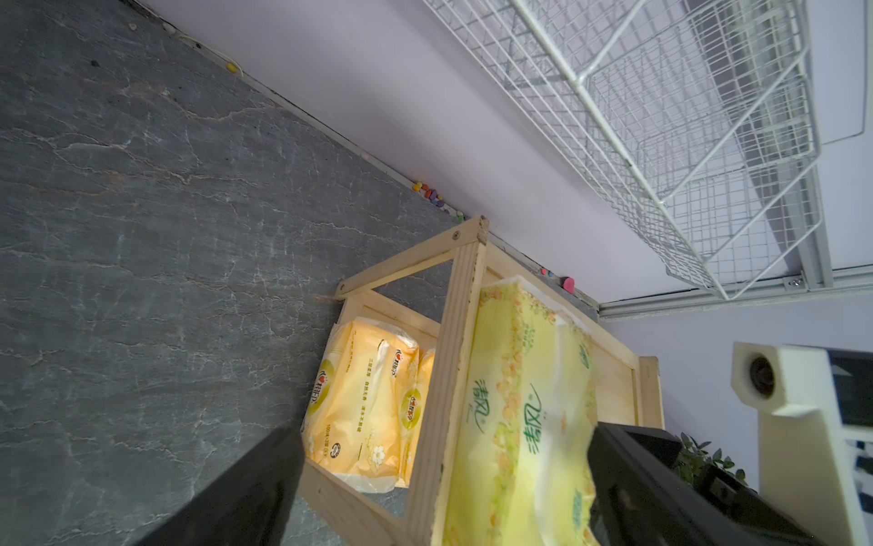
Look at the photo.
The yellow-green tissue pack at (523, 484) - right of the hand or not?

yep

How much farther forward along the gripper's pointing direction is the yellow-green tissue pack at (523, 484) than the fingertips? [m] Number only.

0.025

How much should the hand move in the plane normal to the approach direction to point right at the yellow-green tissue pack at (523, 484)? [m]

right by 0.040, down by 0.065

